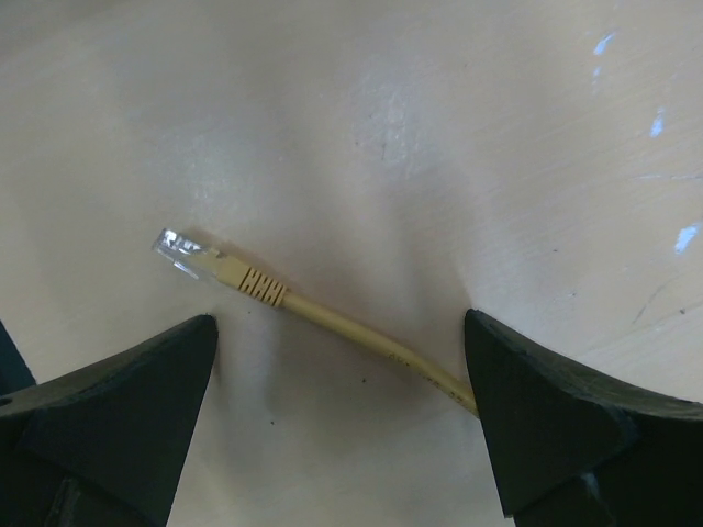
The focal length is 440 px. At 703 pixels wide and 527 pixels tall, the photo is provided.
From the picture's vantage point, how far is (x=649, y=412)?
0.062 m

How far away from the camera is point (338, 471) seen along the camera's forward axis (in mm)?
164

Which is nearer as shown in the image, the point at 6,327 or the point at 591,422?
the point at 591,422

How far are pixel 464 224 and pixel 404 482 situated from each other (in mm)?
99

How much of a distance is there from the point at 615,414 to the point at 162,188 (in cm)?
14.5

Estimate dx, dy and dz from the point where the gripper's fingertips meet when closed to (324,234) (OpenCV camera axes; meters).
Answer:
(-0.005, -0.030, 0.002)

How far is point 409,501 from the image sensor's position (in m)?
0.165

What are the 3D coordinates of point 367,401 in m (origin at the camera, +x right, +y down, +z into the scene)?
(0.005, 0.050, 0.160)

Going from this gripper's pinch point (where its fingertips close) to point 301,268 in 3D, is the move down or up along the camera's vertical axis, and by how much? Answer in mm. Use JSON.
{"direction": "up", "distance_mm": 19}

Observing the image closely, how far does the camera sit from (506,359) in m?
0.107

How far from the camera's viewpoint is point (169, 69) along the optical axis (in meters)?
0.144

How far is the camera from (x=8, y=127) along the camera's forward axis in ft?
0.485

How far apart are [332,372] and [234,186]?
0.075 m

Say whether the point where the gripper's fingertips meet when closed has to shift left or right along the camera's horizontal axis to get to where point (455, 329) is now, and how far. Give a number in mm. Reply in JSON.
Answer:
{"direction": "right", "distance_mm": 41}

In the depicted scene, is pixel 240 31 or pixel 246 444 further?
pixel 246 444

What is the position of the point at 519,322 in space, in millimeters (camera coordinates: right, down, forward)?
(59, 20, 154)

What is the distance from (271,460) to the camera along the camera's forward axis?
0.164 m

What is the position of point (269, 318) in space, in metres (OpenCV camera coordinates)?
(-0.030, 0.019, 0.156)

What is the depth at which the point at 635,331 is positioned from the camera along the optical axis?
154 mm

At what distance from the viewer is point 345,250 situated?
0.498 feet

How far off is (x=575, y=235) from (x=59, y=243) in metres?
0.182

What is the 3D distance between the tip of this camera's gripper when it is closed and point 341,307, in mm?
7

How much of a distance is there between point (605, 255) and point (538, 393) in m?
0.084

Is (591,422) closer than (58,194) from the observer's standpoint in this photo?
Yes

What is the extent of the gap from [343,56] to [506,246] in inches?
3.33
